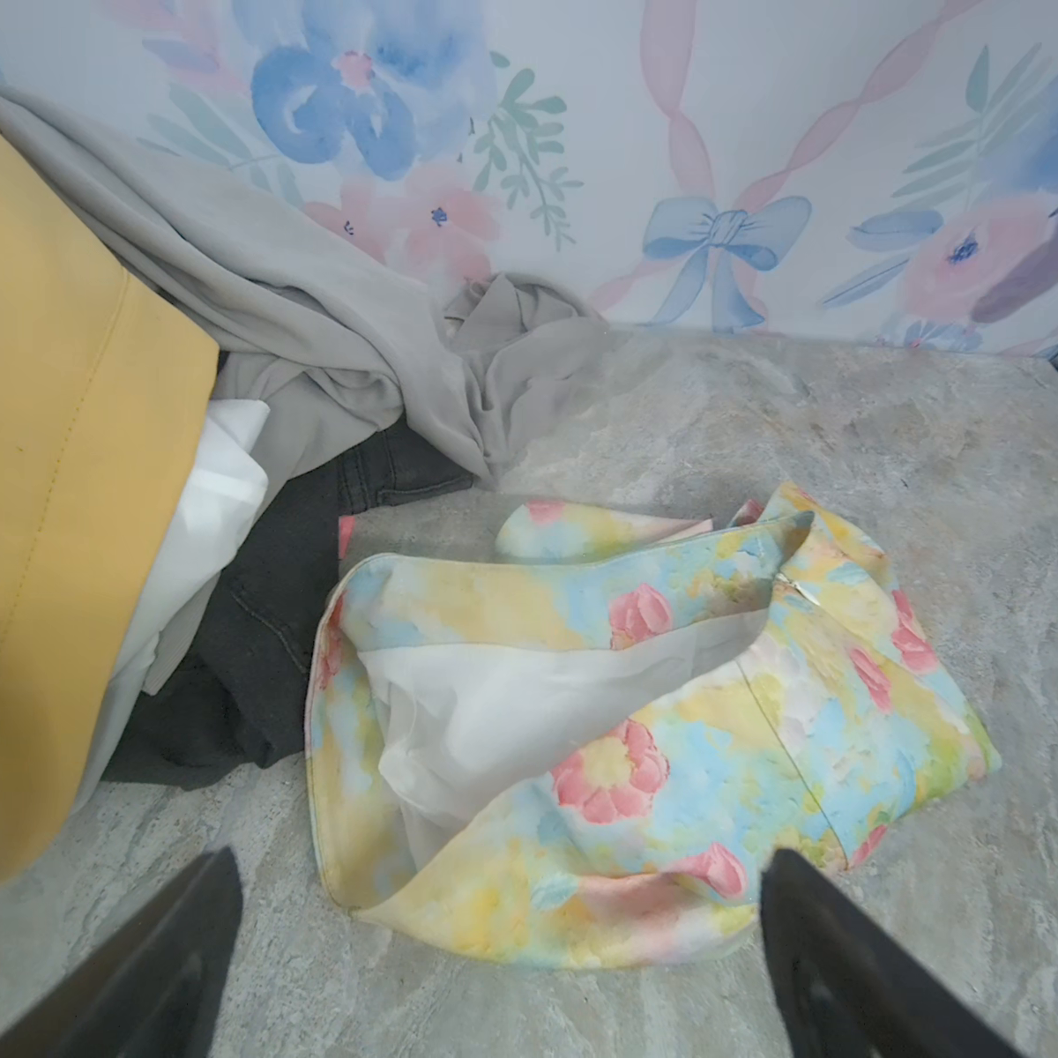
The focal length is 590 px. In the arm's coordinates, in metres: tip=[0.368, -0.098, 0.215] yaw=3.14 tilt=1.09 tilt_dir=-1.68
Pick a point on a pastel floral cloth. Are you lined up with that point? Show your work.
Pastel floral cloth: pixel (627, 734)
Where the gripper would land if lowered straight down: (402, 950)
Error right in the image ~ 0.081 m
Error up in the image ~ 0.067 m
Image right, in the arm's axes = (cos(yaw), sin(yaw)) = (cos(3.14), sin(3.14)) = (-1.000, 0.002)
Image up, in the arm's axes = (-sin(yaw), cos(yaw)) = (-0.002, -1.000)
Move = error right * image right + error up * image up = 0.081 * (-1.000, 0.002) + 0.067 * (-0.002, -1.000) = (-0.081, -0.067) m
Target = tip + move = (0.368, -0.098) + (-0.081, -0.067) = (0.287, -0.165) m
Distance to move = sqrt((-0.081)**2 + (-0.067)**2) = 0.105 m
Lined up (within 0.02 m)? 0.105 >= 0.02, so no
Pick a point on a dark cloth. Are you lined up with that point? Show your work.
Dark cloth: pixel (253, 642)
Where the gripper would land if lowered straight down: (402, 950)
Error right in the image ~ -0.078 m
Error up in the image ~ 0.106 m
Image right, in the arm's axes = (cos(yaw), sin(yaw)) = (cos(3.14), sin(3.14)) = (-1.000, 0.002)
Image up, in the arm's axes = (-sin(yaw), cos(yaw)) = (-0.002, -1.000)
Move = error right * image right + error up * image up = -0.078 * (-1.000, 0.002) + 0.106 * (-0.002, -1.000) = (0.078, -0.106) m
Target = tip + move = (0.368, -0.098) + (0.078, -0.106) = (0.446, -0.204) m
Distance to move = sqrt(0.078**2 + (-0.106)**2) = 0.132 m
Lined up (within 0.02 m)? 0.132 >= 0.02, so no
